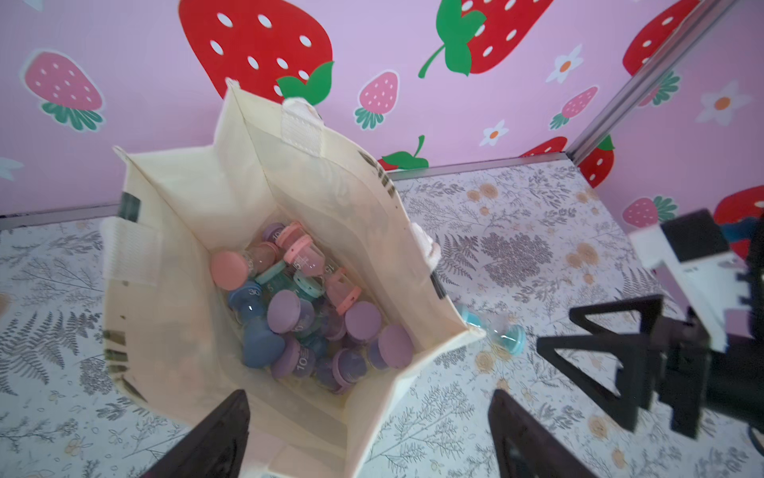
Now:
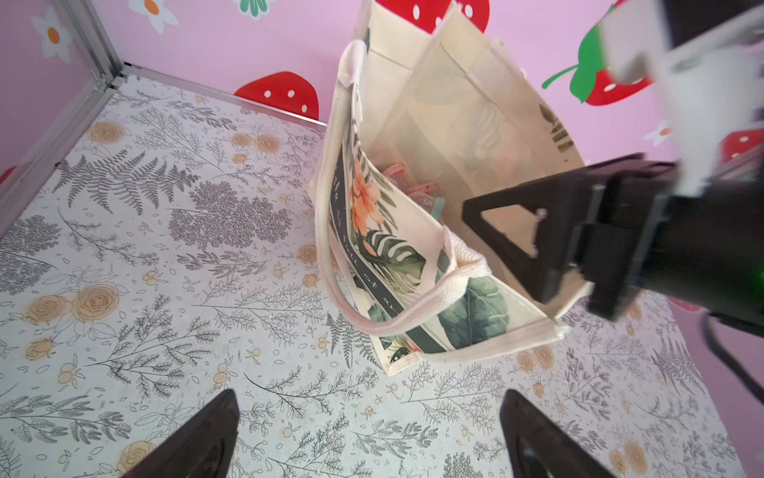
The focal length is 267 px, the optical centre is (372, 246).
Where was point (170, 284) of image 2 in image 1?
[95, 445]
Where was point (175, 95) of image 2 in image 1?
[54, 232]
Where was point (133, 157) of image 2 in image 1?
[25, 324]
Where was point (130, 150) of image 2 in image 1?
[20, 316]
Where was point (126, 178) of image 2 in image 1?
[23, 350]
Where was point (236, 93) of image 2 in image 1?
hidden
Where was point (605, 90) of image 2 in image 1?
[484, 55]
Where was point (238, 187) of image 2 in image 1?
hidden
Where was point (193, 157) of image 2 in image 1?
[89, 295]
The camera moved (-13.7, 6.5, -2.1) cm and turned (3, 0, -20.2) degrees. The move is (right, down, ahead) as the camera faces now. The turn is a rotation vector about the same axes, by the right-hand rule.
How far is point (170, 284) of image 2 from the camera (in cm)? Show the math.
In image 1: (95, 445)
Lens distortion: small, but non-square pixels can throw off triangulation
Depth ≈ 32.3 cm
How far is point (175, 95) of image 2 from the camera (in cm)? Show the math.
In image 1: (54, 232)
Lens distortion: small, but non-square pixels can throw off triangulation
Depth ≈ 44.6 cm
